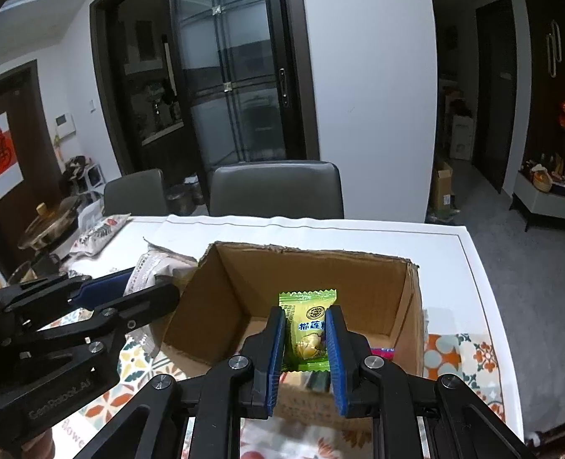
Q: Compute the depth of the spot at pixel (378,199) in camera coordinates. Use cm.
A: That's 132.5 cm.
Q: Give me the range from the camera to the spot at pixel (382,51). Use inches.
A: The spot at pixel (382,51) sits about 34.9 in away.
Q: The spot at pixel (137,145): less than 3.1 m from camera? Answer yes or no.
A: yes
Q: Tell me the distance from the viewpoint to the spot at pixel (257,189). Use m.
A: Looks like 0.671 m.
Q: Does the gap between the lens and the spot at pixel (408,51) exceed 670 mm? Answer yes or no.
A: yes
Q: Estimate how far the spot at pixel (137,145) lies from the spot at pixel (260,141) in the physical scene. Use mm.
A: Around 1135 mm, point to point.
